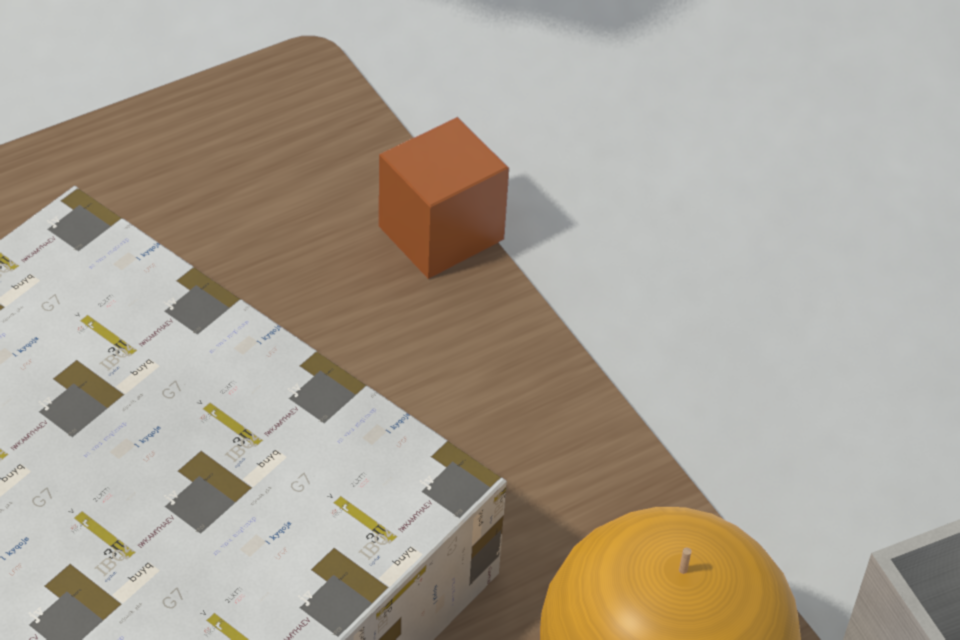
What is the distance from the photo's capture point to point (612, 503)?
0.73 metres

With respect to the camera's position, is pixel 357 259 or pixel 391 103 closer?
pixel 357 259

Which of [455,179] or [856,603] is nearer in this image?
[856,603]

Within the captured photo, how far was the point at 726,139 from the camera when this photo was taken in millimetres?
855

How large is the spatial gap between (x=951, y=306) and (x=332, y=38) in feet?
0.93

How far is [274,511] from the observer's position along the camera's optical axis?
0.66 meters

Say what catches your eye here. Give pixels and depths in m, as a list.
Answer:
- block (442, 196): 0.767 m

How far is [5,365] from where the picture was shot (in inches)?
27.14

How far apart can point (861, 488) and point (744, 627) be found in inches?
5.52

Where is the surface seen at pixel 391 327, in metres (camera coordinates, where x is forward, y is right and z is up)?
(0.779, -0.033, -0.003)

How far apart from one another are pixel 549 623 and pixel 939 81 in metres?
0.36

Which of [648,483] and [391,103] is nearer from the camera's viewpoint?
[648,483]

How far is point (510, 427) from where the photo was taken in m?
0.75

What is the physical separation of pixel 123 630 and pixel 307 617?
55mm

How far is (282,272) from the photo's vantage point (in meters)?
0.79

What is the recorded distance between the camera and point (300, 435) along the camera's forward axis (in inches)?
26.59

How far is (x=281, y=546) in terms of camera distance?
64.7cm

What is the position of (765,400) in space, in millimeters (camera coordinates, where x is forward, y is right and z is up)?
(767, 105, -30)
